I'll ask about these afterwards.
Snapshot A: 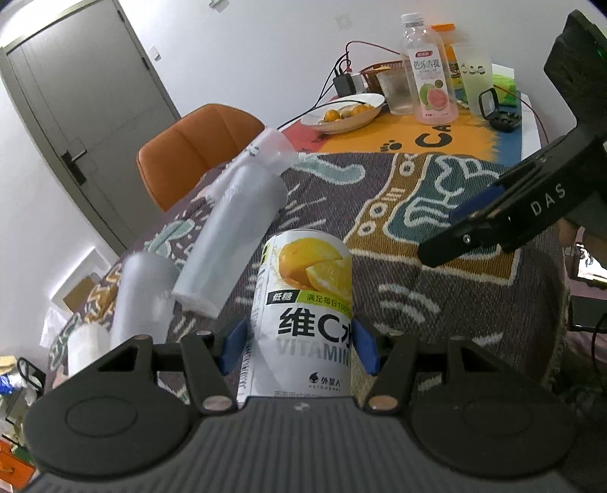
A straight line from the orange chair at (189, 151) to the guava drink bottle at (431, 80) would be 741mm long.
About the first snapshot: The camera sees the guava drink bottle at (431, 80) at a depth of 388mm.
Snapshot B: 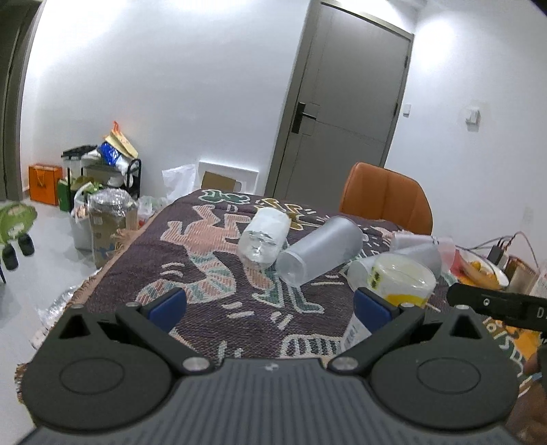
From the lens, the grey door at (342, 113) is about 1680mm away.
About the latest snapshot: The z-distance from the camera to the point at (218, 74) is 1529mm.
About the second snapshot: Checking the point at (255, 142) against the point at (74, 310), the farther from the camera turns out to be the point at (255, 142).
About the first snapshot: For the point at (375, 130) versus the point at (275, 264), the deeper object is the point at (375, 130).
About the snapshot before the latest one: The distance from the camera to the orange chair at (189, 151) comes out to 830mm.
